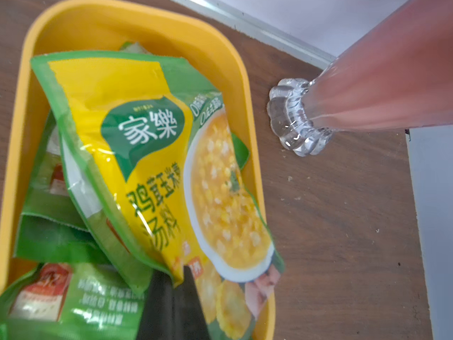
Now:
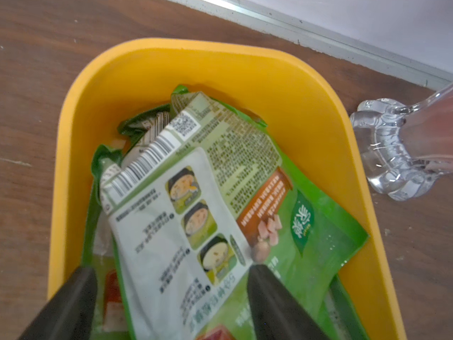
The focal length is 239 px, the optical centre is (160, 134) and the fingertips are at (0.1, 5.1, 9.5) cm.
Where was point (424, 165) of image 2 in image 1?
[313, 125]
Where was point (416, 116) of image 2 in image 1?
[311, 87]
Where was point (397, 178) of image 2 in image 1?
[298, 137]
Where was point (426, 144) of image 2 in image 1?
[313, 107]
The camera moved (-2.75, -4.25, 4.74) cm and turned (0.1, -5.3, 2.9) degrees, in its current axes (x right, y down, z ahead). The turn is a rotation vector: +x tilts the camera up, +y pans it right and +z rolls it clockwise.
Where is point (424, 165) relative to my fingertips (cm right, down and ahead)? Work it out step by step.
Match in image 1: (313, 125)
Lens distortion: small
Corrected for the turn = (313, 125) rotated by (-0.1, 5.3, -2.9) degrees = (345, 116)
Shift in x = 345 - 424 = -79 px
Pixels from centre = 345 - 160 = 185 px
Depth = (focal length × move right - pixels from centre × move ahead) / shift = (239 × (-2.75) - 185 × 4.74) / (-79) = (-657.25 - 876.9) / (-79) = -1534.15 / (-79) = 19.4 cm
Right of the camera = (x - centre x) × depth / focal length = (424 - 160) × 19.4 / 239 = 21.4 cm
Down from the camera = (y - centre y) × depth / focal length = (165 - 134) × 19.4 / 239 = 2.5 cm
Offset = (right, down, depth) - fingertips = (21.4, 2.5, 19.4) - (0.1, 5.1, 9.5) = (21.3, -2.6, 9.9) cm
Between the fingers? no
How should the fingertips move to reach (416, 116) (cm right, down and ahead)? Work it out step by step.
Match in image 1: (311, 87)
Lens distortion: small
Corrected for the turn = (311, 87) rotated by (-0.1, 5.3, -2.9) degrees = (341, 76)
Shift in x = 341 - 416 = -75 px
Pixels from centre = 341 - 160 = 181 px
Depth = (focal length × move right - pixels from centre × move ahead) / shift = (239 × (-2.75) - 181 × 4.74) / (-75) = (-657.25 - 857.94) / (-75) = -1515.19 / (-75) = 20.2 cm
Right of the camera ≈ 21.8 cm
Down from the camera ≈ -1.4 cm
Offset = (right, down, depth) - fingertips = (21.8, -1.4, 20.2) - (0.1, 5.1, 9.5) = (21.7, -6.5, 10.7) cm
Between the fingers? no
